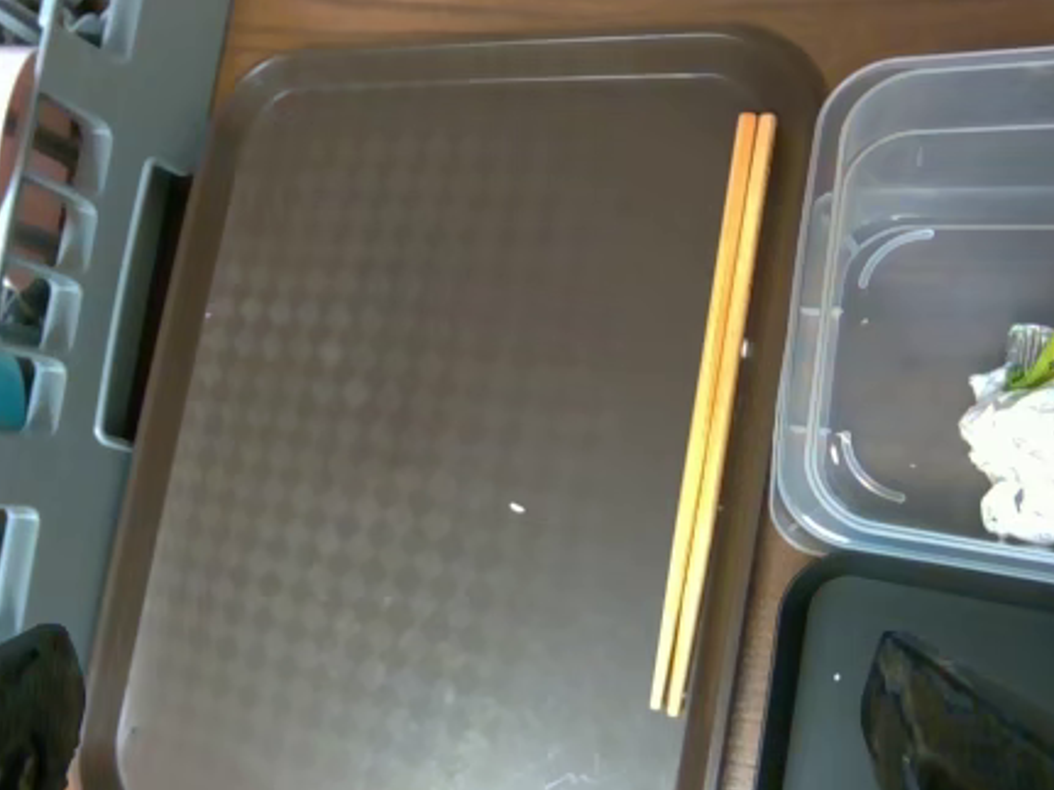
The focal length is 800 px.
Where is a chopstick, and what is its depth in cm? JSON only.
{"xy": [754, 128], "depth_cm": 31.8}
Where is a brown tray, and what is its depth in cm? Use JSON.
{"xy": [375, 664], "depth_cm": 34.9}
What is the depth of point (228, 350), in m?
0.406
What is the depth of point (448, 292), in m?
0.364
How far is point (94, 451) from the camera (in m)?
0.392
